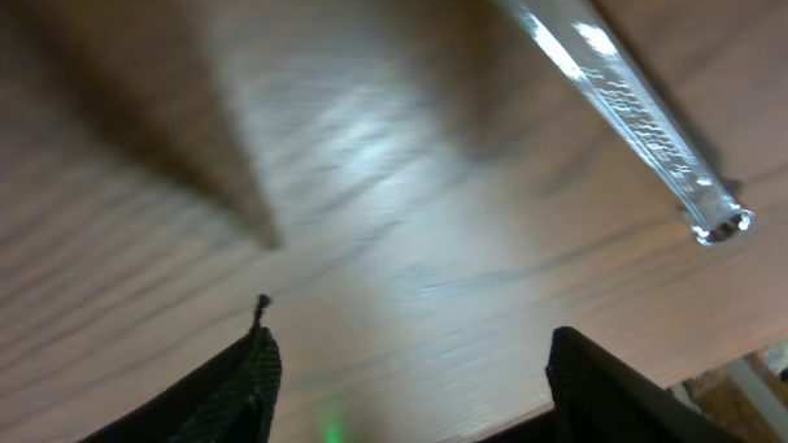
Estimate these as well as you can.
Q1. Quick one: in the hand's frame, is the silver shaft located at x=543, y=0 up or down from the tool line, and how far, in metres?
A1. up: 0.074

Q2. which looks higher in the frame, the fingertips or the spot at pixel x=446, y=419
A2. the fingertips

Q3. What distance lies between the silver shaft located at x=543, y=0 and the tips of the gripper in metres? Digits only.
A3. 0.079

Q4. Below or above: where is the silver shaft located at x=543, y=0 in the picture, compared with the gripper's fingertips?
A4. above

